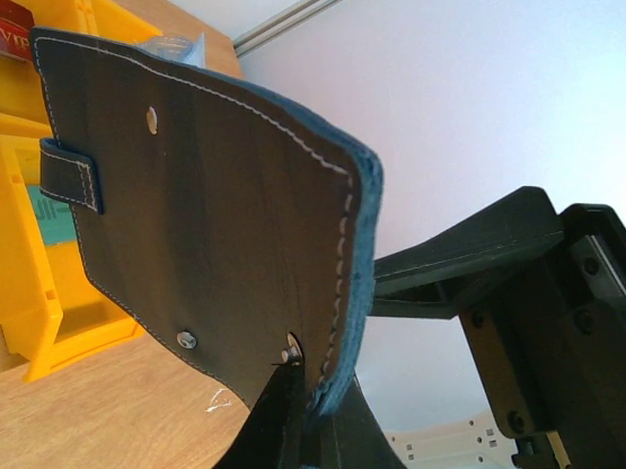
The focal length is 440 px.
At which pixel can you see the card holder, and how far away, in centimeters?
[211,223], 11.3 centimeters

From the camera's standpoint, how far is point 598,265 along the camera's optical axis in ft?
0.47

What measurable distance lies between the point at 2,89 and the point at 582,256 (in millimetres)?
487

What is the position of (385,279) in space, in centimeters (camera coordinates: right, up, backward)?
(2.1, -1.3, -13.2)

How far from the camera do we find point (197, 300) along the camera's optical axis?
0.13 metres

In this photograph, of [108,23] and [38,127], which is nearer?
[38,127]

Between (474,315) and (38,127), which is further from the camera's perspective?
(38,127)

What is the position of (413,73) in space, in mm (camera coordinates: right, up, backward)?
(189, 303, -830)

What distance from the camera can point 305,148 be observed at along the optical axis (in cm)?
7.8

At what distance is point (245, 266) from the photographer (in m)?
0.11

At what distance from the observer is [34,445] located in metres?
0.34

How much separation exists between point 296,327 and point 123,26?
1.744 feet

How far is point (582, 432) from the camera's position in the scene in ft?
0.46

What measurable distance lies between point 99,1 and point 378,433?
53.9 centimetres

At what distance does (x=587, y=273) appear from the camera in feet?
0.48

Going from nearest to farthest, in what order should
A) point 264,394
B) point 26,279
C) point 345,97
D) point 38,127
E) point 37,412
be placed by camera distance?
point 264,394, point 26,279, point 37,412, point 38,127, point 345,97

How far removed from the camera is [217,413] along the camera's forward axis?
53.4 centimetres

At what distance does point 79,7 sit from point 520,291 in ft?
1.56

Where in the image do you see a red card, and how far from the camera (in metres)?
(1, 31), 0.407 metres
